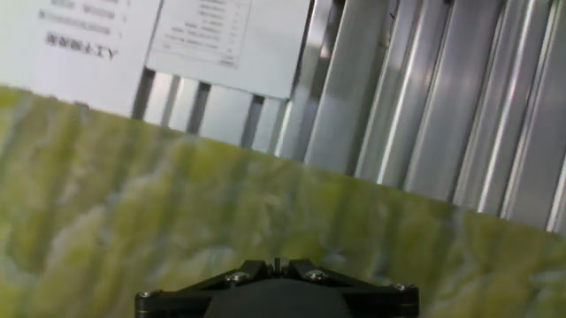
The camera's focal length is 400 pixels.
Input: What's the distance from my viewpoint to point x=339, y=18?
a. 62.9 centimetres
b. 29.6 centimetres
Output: b
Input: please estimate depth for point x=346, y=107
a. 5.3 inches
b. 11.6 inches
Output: b
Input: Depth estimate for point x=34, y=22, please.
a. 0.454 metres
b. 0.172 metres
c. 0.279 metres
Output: c
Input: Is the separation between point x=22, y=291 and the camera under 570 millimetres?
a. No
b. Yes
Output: b
